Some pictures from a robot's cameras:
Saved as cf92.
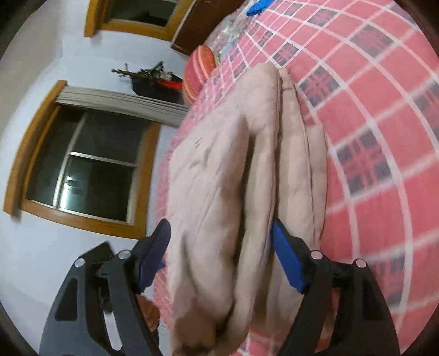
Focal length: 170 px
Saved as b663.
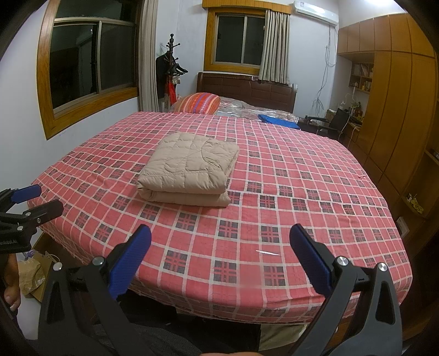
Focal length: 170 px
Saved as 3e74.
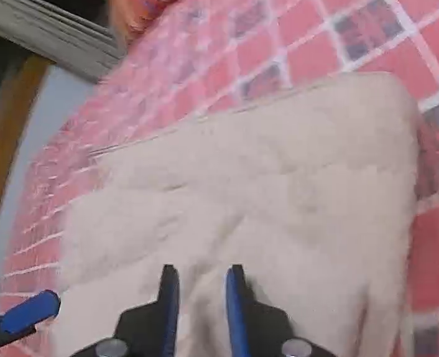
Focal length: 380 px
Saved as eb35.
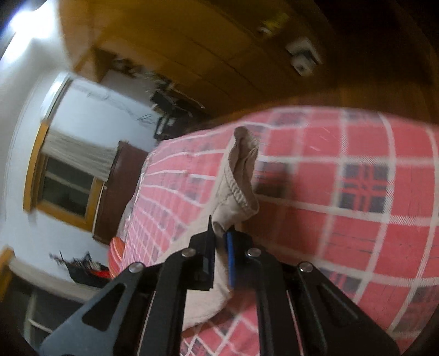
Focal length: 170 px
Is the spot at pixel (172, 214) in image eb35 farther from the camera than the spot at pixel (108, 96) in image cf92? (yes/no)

No

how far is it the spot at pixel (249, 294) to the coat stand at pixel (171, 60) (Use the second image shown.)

Approx. 2.80m

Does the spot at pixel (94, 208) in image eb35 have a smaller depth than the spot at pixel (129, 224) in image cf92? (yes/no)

No

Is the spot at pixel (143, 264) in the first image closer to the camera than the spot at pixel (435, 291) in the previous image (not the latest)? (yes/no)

Yes

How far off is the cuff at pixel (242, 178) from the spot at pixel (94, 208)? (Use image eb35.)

Approx. 3.01m

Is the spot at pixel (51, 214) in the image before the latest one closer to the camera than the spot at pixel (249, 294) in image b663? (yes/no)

No

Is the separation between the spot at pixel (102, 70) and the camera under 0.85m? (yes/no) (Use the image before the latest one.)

No

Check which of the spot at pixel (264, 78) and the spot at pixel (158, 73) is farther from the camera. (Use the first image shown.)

The spot at pixel (158, 73)

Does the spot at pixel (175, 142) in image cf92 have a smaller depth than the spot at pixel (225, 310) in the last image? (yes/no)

No

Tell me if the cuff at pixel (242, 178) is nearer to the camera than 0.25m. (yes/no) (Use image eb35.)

Yes

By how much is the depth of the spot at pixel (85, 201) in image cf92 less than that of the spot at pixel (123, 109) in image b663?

0.33m

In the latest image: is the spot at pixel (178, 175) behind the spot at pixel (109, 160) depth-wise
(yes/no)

No

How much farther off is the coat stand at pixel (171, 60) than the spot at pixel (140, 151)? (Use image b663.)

Approx. 1.42m

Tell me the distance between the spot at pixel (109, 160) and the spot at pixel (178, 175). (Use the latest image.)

Approx. 2.52m

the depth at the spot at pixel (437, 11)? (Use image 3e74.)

Approx. 0.16m

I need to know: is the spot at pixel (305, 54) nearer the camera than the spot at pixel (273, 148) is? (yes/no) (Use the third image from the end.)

No

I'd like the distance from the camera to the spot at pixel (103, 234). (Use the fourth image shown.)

Approx. 2.25m

